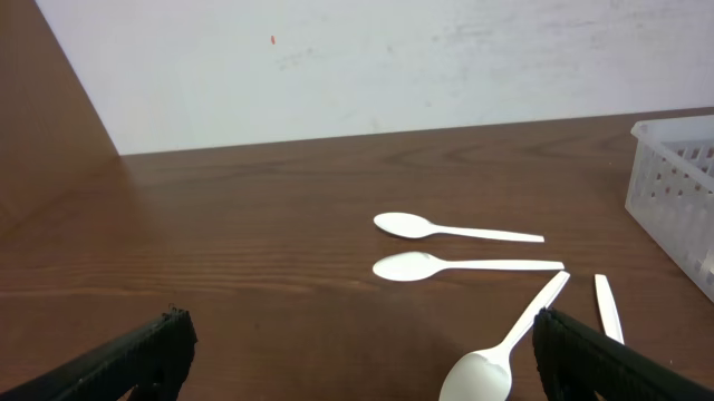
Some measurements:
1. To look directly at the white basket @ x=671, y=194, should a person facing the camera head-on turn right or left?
left
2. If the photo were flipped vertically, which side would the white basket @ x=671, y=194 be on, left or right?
right
